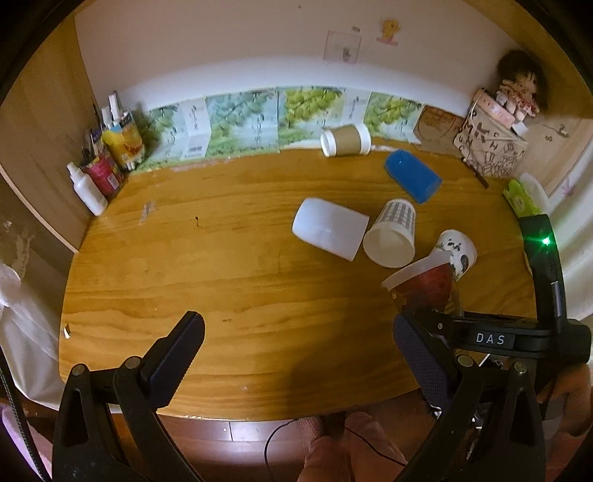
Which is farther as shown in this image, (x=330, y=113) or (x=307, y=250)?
(x=330, y=113)

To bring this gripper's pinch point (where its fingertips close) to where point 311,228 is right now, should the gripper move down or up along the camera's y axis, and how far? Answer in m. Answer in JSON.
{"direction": "up", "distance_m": 0.058}

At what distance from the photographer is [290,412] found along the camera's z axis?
210 mm

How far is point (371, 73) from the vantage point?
0.361m

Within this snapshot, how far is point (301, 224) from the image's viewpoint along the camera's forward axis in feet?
0.930

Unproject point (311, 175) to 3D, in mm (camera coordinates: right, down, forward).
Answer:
(26, -128, 387)

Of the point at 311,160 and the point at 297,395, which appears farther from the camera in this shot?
the point at 311,160

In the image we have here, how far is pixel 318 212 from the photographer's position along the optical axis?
0.282m

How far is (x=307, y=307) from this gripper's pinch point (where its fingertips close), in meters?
0.149

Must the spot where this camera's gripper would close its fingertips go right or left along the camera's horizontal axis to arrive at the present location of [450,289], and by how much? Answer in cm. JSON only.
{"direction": "right", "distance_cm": 14.3}

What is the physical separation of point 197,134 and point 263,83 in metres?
0.193

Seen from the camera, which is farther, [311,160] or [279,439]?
[279,439]

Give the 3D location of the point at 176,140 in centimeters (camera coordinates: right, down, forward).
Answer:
(-28.4, -25.3, 43.8)

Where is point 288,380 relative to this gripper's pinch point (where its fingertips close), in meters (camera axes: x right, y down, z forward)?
(-0.010, 0.117, 0.099)

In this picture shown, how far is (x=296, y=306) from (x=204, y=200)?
0.227 metres

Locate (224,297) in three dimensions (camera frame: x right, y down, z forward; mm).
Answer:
(-92, 62, 274)

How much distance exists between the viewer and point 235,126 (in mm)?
449

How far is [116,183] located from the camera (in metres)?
0.352

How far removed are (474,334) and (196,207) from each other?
1.268ft

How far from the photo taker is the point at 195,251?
0.304m

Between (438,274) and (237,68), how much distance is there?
47.0 cm

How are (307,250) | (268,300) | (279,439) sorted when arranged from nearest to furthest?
(268,300), (307,250), (279,439)

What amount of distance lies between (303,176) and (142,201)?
304 mm

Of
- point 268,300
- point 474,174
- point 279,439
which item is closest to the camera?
point 268,300

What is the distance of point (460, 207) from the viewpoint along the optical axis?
15.00 inches

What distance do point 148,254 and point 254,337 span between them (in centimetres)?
20.7

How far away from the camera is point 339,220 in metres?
0.275
